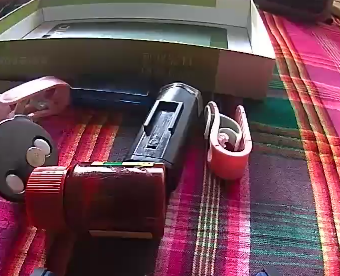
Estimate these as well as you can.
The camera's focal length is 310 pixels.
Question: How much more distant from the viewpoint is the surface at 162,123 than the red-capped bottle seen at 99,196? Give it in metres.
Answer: About 0.047 m.

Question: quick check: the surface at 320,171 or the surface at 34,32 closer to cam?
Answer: That would be the surface at 320,171.

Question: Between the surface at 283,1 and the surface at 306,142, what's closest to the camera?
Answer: The surface at 306,142, it seems.

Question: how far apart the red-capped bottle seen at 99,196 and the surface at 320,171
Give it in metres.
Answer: Roughly 0.127 m.

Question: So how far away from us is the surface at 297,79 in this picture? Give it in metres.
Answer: 0.248 m or so.

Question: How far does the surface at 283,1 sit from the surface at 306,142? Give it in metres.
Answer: Estimated: 0.288 m.

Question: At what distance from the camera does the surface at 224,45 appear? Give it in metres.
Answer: Its depth is about 0.281 m.

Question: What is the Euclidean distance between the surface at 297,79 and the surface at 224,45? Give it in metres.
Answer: Close to 0.075 m.

